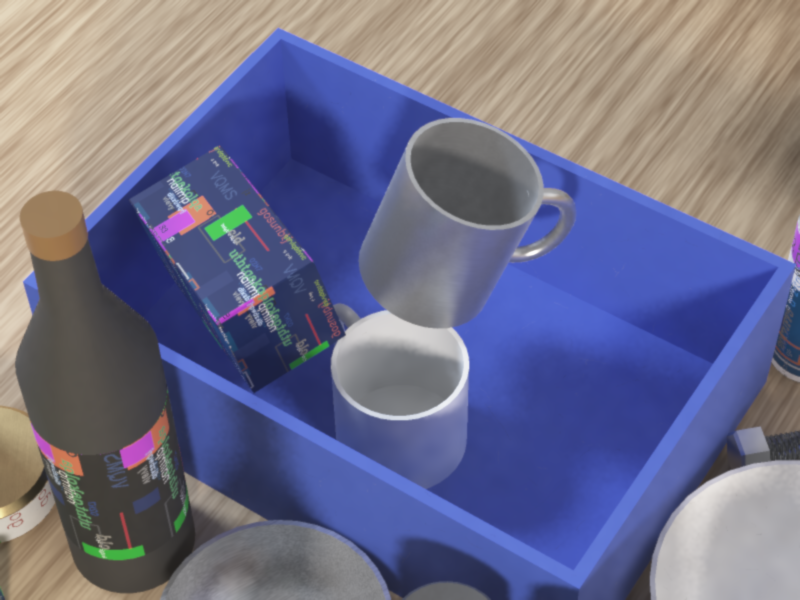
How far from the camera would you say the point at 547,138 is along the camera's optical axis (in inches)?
50.72

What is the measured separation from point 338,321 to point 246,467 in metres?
0.10

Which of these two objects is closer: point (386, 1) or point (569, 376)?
point (569, 376)

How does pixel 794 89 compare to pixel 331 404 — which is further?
pixel 794 89

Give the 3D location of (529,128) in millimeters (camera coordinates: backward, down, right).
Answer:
(-1295, -125, 94)

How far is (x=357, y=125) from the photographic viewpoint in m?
1.20

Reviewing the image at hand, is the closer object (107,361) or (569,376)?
(107,361)

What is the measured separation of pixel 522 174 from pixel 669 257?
11.8 cm

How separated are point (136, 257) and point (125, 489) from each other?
0.22 m

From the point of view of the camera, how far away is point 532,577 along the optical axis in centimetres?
94.5

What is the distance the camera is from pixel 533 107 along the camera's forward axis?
4.291ft

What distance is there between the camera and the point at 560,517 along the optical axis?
1.09 meters

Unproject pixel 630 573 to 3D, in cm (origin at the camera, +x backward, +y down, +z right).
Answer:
(-103.2, 15.9, 13.4)

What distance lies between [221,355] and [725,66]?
450 millimetres

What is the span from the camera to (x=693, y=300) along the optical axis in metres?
1.12

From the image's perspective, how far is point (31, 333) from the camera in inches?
35.80

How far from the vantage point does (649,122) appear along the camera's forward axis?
1297 millimetres

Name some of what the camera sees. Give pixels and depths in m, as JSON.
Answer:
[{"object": "bottle", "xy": [100, 411], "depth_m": 0.916}, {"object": "box", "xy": [239, 268], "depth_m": 1.031}]
